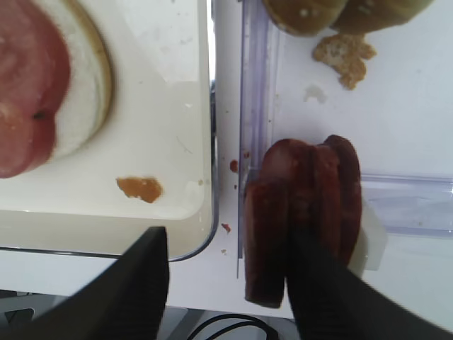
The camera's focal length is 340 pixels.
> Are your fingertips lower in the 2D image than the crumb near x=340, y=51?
yes
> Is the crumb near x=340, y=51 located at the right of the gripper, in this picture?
yes
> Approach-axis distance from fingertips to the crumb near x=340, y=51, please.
2.6 inches
